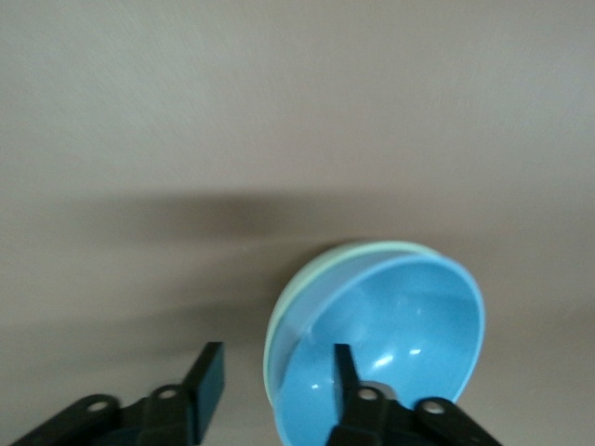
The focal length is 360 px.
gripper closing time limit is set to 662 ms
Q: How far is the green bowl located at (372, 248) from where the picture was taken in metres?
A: Approximately 0.221 meters.
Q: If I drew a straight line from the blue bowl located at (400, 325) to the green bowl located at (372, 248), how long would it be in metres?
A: Approximately 0.062 meters.
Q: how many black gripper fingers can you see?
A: two of them
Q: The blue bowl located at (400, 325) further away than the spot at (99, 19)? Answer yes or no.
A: Yes.
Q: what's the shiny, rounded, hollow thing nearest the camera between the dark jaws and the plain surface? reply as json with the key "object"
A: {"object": "bowl"}
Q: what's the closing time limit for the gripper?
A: 662 ms
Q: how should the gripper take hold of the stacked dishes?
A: pinch the rim gently
